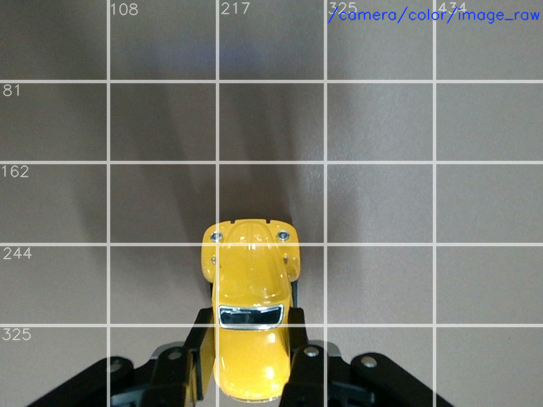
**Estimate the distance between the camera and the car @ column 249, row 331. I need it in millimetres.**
139

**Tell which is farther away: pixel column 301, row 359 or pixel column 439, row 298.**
pixel column 439, row 298

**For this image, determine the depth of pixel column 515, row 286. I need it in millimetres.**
173

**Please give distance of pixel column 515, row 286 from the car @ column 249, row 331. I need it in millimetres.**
144

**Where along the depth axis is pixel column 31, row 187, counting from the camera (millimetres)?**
164

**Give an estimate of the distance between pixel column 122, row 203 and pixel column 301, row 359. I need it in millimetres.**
114

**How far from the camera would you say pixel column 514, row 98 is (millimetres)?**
144

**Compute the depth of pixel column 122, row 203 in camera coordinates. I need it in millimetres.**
165

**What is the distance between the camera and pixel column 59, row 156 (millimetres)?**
158

